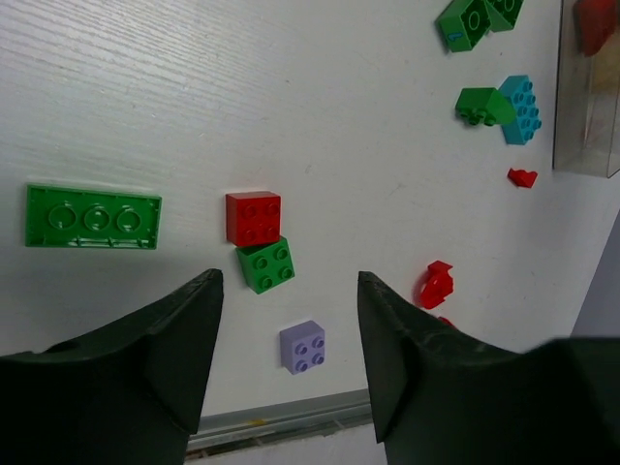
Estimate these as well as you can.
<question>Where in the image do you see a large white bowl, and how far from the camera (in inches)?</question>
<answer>I don't see a large white bowl.</answer>
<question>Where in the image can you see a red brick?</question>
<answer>(254,218)</answer>
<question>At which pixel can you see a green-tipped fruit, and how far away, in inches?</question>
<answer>There isn't a green-tipped fruit in this view.</answer>
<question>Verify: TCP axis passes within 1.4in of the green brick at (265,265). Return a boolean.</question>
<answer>false</answer>
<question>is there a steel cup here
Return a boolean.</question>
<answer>false</answer>
